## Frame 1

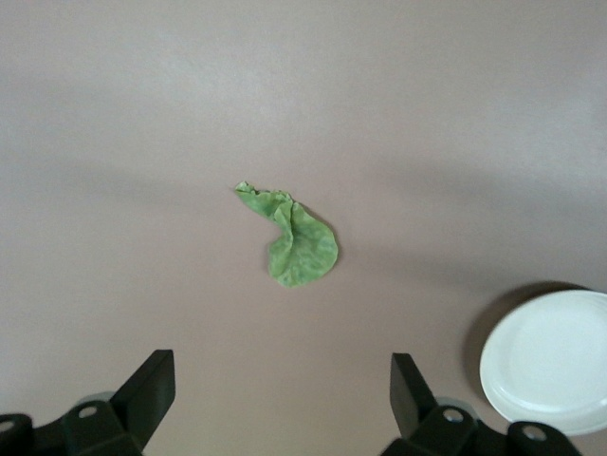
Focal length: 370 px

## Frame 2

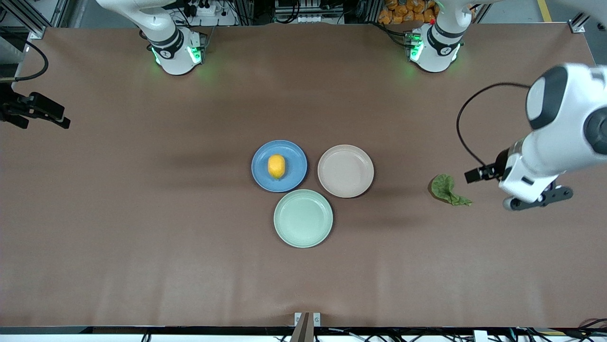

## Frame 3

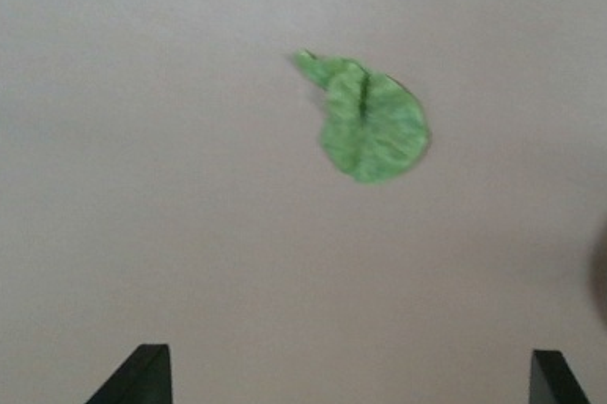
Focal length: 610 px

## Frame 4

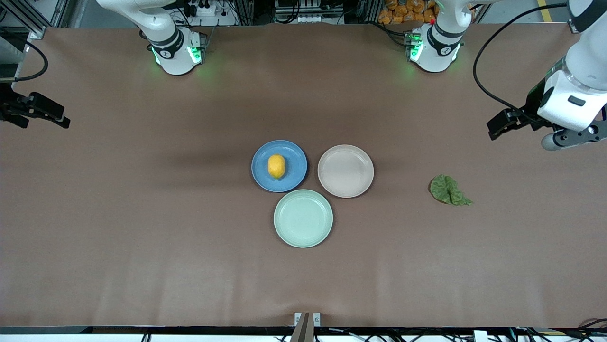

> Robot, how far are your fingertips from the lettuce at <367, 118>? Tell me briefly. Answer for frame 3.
Something like 42.5 centimeters.
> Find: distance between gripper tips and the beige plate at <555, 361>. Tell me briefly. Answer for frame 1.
roughly 44.1 centimeters
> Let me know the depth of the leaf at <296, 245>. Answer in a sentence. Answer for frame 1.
Its depth is about 45.3 centimeters.
